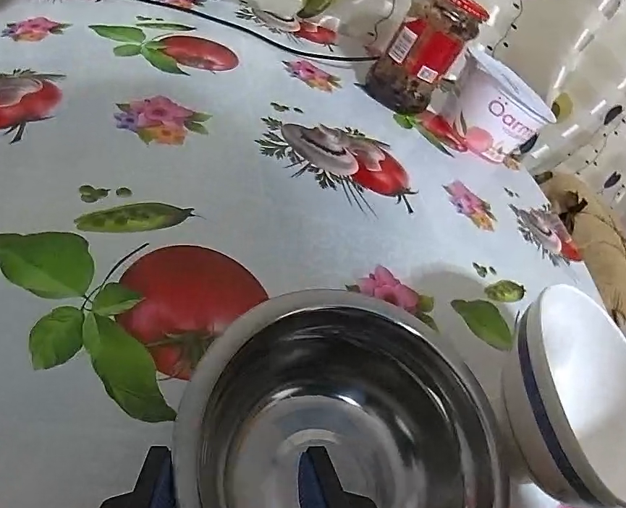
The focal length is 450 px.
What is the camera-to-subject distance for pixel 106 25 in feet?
1.06

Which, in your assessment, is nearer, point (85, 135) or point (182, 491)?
point (182, 491)

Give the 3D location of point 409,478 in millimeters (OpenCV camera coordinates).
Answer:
(42, 88, 162)

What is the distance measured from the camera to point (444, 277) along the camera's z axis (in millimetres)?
273

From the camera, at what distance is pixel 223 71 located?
1.078 feet

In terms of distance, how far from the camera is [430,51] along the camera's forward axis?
1.192 ft

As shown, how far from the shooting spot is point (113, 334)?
0.16 m

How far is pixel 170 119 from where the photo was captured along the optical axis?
0.847 ft

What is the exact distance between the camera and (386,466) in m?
0.16

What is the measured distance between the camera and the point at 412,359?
17.2 centimetres

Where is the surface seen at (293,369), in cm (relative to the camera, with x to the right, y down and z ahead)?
(-0.7, 4.3, 16.1)

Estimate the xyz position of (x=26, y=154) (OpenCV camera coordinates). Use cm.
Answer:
(-14.5, -6.0, 19.6)

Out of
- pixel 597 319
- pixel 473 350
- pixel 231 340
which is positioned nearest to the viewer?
pixel 231 340

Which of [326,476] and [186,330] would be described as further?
[186,330]

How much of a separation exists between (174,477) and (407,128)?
1.218 ft

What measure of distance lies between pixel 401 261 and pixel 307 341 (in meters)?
0.12

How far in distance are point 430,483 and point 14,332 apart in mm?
176

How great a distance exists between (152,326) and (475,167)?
360mm

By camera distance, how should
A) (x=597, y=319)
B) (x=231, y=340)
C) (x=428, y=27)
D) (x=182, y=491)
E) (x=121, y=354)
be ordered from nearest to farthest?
(x=182, y=491), (x=231, y=340), (x=121, y=354), (x=597, y=319), (x=428, y=27)

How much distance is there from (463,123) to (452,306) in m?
0.26

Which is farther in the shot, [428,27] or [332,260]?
[428,27]

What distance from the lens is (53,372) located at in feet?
0.45

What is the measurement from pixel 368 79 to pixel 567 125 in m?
0.37
